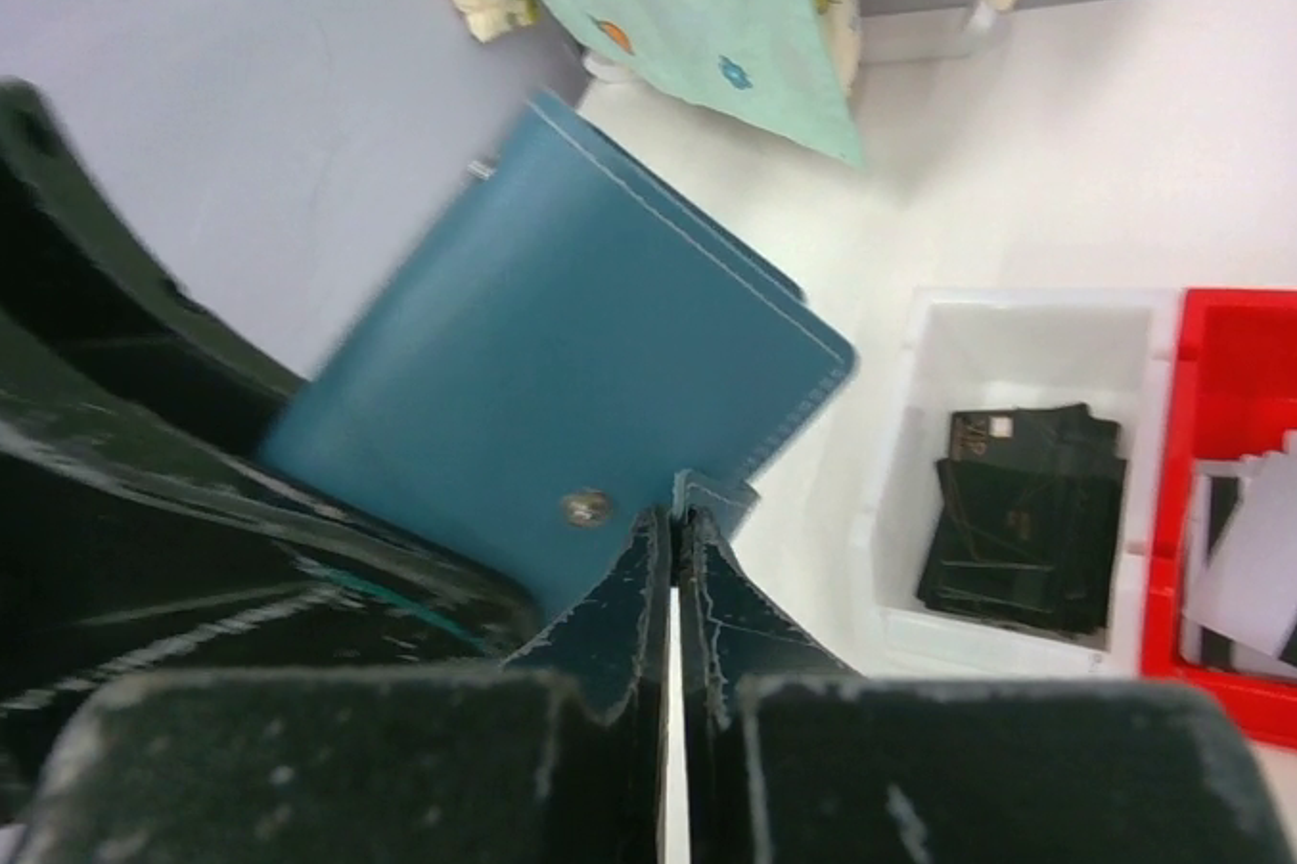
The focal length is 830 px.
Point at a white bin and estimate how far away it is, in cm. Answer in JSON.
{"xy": [1008, 349], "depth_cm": 43.1}
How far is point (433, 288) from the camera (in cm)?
12.8
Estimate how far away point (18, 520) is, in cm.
11.1
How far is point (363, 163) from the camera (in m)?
0.648
